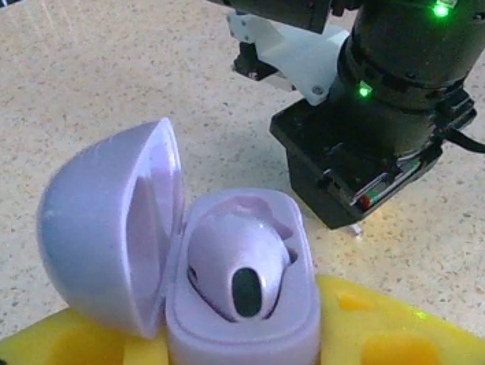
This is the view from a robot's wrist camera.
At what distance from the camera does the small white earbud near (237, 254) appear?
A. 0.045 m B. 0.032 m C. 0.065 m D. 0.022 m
C.

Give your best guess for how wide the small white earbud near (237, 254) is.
0.013 m

